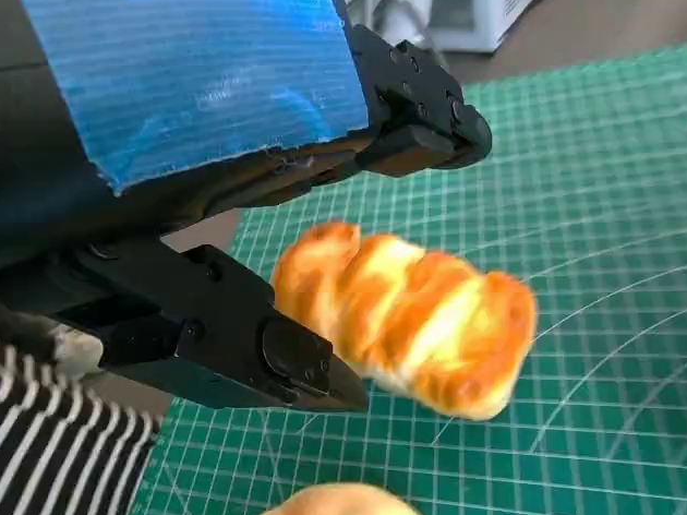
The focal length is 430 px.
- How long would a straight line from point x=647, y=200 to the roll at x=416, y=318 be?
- roughly 134 mm
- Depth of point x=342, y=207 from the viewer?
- roughly 265 mm
